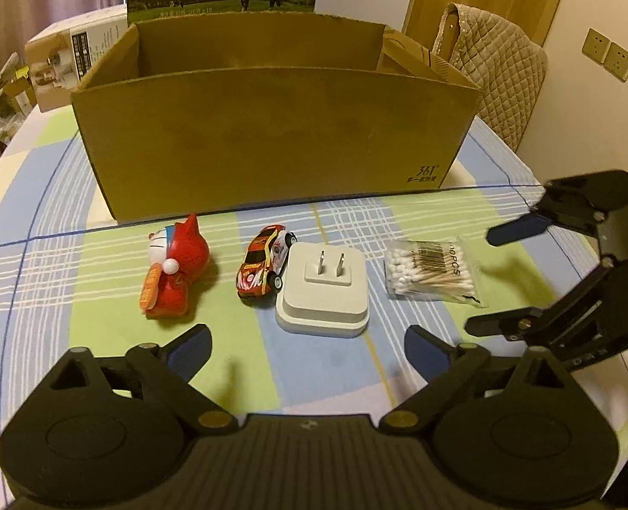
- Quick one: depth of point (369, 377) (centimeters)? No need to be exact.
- 20 cm
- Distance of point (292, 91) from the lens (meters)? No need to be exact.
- 0.20 m
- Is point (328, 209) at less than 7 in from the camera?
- no
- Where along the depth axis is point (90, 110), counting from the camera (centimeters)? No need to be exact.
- 16 cm
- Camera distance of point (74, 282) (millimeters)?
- 206 mm
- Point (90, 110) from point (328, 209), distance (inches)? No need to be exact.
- 9 in
